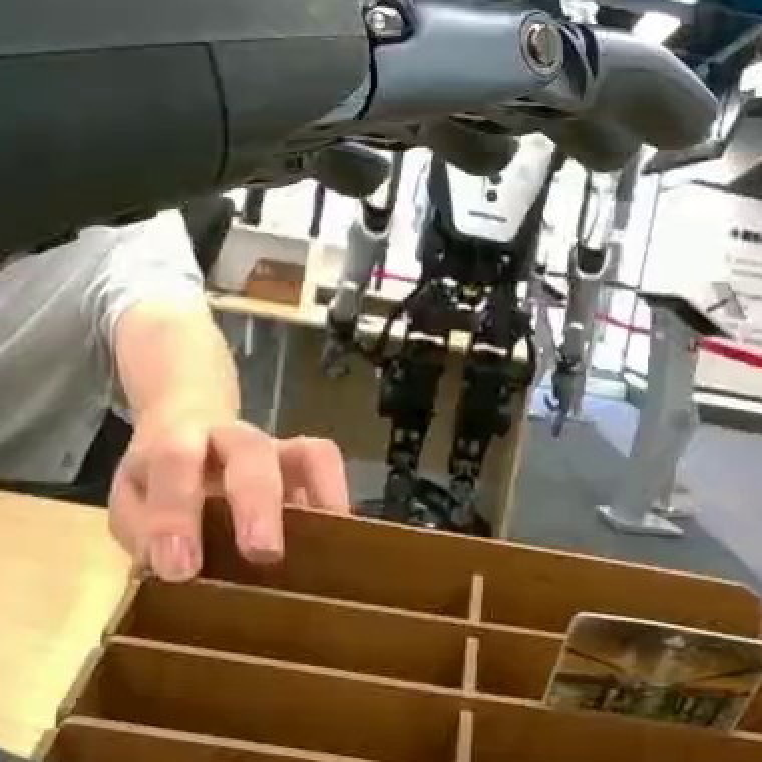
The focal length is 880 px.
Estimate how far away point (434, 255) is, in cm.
217.3
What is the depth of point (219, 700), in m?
0.23
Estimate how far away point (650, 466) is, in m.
3.40
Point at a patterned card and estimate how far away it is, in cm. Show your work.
Location: (658, 670)
Endpoints: (557, 658), (760, 684)
Span in the image = sqrt((760 - 557)^2 + (684 - 658)^2) = 205 px
True span ≈ 5.6 cm
Depth = focal length * true span / span in the image = 880 * 5.6 / 205 = 24.0 cm
